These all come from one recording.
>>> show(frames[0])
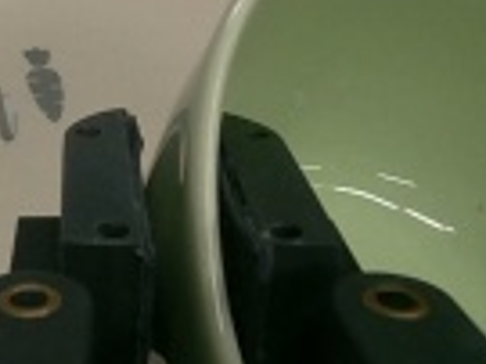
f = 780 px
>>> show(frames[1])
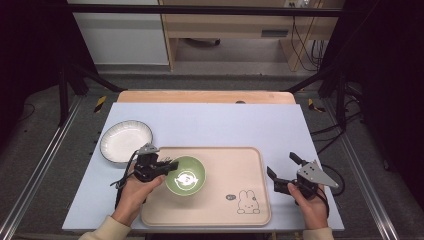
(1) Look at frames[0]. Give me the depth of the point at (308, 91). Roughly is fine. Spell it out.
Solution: thirteen centimetres
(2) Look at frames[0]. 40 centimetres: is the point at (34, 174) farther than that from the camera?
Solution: no
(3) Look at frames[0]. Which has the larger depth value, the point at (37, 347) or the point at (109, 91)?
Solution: the point at (109, 91)
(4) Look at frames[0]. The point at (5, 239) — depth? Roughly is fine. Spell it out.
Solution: fifteen centimetres
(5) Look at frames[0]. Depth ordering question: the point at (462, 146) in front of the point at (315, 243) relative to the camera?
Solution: no
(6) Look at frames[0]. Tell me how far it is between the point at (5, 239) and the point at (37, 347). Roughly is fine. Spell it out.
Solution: nine centimetres
